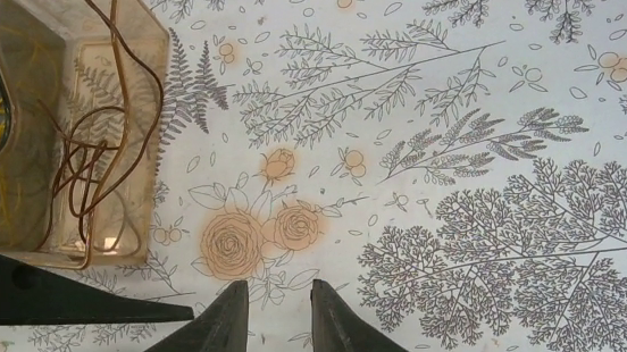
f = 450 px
How far in front of the tool tip does the flowery cloth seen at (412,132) sit along the gripper's axis, ignoring sideways offset?
[A] 0.198 metres [B] 0.126 metres

B

Along the approach vector, what's the offset from the TCP to the amber bin seen at (61,200)?
[A] 1.005 metres [B] 0.254 metres [C] 0.127 metres [D] 0.505 metres

C

lateral offset of the flowery cloth from the gripper fingers?
[A] left by 0.074 metres [B] right by 0.074 metres

B

